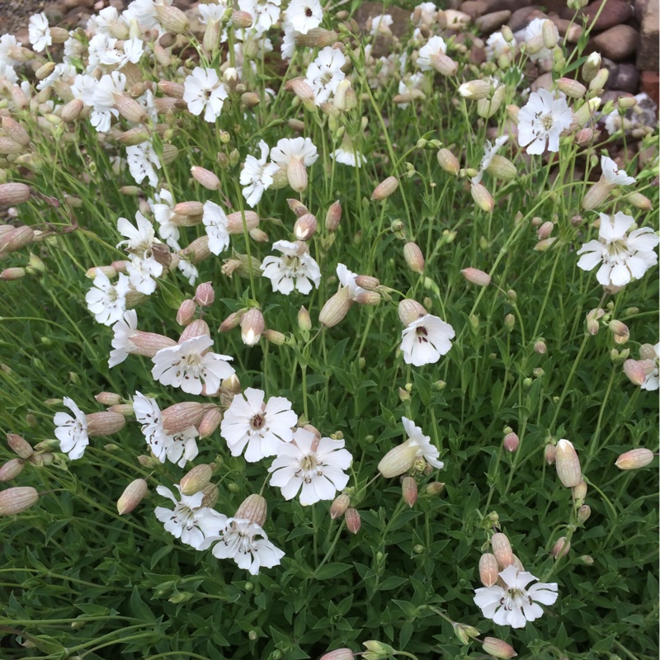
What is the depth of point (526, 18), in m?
0.654
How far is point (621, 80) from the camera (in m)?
0.615
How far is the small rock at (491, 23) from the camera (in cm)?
66.1
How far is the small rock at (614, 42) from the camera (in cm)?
62.4
